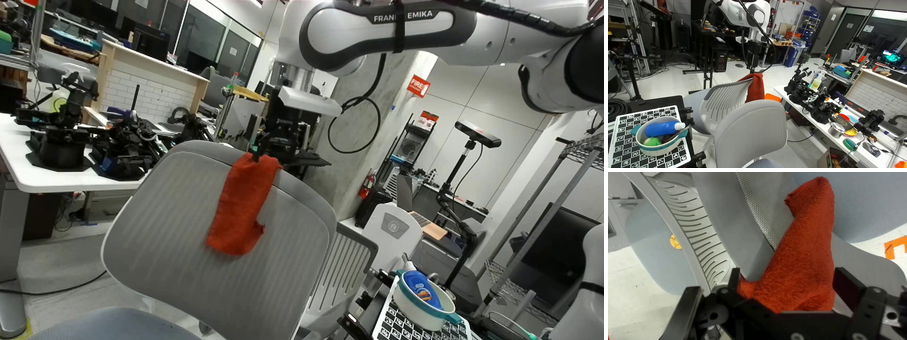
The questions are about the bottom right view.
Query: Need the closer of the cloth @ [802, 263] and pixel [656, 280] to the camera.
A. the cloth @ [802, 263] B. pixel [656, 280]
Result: A
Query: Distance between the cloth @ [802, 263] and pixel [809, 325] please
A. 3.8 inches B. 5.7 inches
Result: A
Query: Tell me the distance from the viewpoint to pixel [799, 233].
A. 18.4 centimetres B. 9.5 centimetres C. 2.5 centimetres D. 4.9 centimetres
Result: A
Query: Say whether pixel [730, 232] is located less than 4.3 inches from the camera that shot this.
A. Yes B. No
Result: B
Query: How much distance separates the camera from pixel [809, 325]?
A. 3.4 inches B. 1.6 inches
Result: A
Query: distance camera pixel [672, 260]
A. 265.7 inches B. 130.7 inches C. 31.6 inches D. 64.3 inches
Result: C
